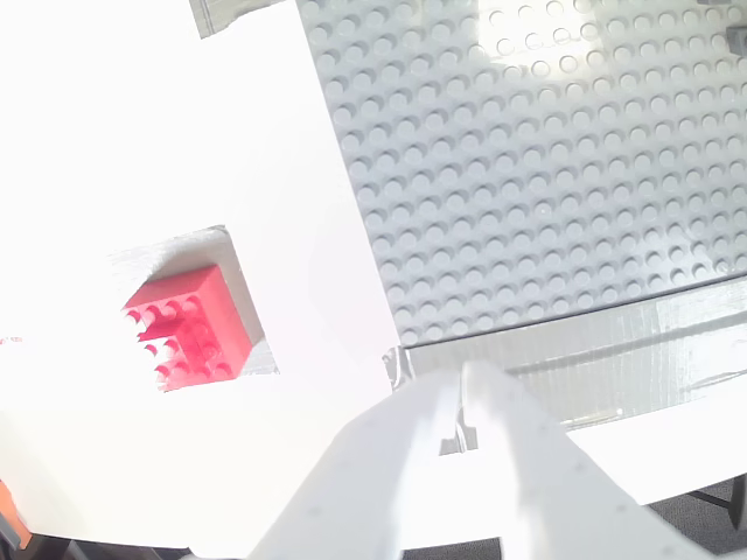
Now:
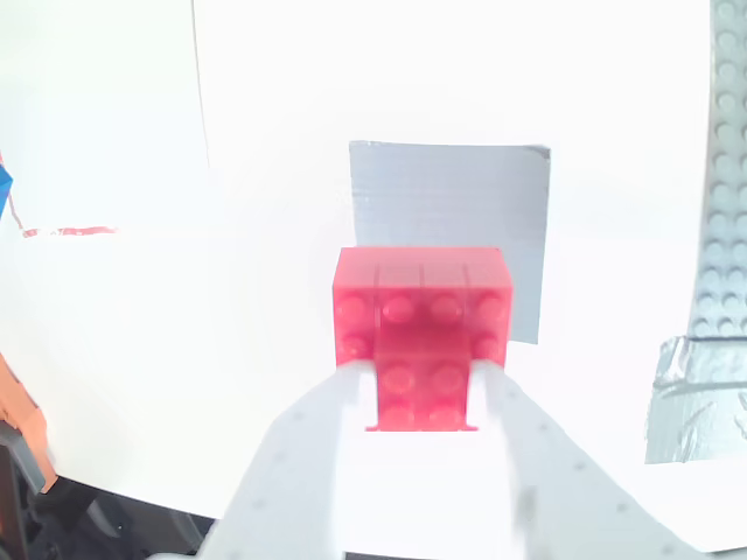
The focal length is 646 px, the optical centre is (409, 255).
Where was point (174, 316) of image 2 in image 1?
[54, 396]
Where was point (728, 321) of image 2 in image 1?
[435, 325]
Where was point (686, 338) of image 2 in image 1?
[401, 348]
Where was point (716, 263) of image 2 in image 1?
[398, 280]
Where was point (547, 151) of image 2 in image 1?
[223, 227]
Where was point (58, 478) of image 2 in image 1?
[33, 536]
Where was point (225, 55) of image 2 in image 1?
[21, 211]
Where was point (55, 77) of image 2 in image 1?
out of view
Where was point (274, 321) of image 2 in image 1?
[110, 387]
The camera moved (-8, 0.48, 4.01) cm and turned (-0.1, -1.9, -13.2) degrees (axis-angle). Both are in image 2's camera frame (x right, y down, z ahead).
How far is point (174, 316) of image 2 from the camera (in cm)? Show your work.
Match in image 1: (54, 396)
Lens distortion: too large to triangulate
Depth by eye ≈ 19.2 cm
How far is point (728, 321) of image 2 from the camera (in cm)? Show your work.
Match in image 1: (435, 325)
Lens distortion: too large to triangulate
Depth by eye ≈ 15.6 cm
